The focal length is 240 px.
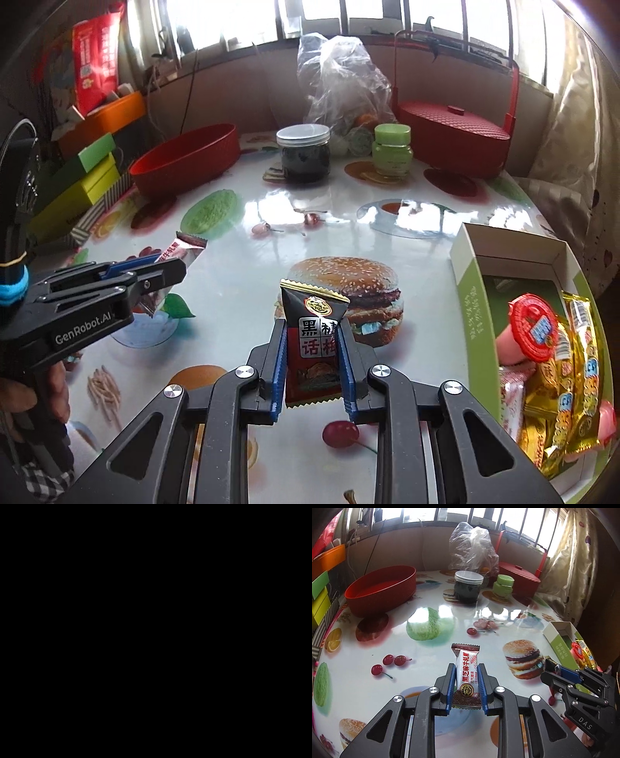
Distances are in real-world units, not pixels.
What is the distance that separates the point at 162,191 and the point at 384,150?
32.8 cm

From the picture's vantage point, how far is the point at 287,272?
0.645ft

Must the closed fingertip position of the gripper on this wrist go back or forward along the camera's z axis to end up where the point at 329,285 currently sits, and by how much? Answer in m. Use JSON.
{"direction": "forward", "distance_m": 0.054}

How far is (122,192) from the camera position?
397mm

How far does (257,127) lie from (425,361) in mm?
576

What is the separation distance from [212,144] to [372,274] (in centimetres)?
29.8

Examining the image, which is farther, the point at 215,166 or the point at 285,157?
the point at 215,166

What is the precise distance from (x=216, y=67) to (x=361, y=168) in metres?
0.447

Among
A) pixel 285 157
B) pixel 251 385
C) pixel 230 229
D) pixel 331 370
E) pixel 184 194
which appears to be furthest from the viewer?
pixel 184 194

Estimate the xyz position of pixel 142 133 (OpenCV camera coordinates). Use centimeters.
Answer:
(-46.1, -35.8, 46.6)

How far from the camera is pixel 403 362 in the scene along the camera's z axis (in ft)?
0.445

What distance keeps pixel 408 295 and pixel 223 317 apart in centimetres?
14.3

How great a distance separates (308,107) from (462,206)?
0.286 meters

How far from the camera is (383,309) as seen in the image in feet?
0.539

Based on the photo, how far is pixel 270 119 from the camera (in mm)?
484

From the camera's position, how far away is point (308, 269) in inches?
7.77

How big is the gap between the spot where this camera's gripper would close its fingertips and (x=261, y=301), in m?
0.063

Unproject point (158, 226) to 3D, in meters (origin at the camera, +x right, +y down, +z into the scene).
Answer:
(-0.201, -0.050, 0.271)

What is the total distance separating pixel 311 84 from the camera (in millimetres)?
333

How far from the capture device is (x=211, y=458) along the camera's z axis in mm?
39

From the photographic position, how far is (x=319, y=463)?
0.100m

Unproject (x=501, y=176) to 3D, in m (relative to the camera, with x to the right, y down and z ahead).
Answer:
(0.334, -0.153, 0.294)

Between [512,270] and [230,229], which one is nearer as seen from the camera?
[512,270]

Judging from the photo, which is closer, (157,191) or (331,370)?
(331,370)

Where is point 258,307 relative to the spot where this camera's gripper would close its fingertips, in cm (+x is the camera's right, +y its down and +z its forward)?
(-4.0, -0.3, 4.7)

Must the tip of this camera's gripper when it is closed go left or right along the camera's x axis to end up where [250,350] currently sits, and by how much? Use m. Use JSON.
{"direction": "left", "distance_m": 0.042}

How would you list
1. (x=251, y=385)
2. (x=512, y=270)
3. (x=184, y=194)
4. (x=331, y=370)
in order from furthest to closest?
(x=184, y=194) → (x=512, y=270) → (x=331, y=370) → (x=251, y=385)
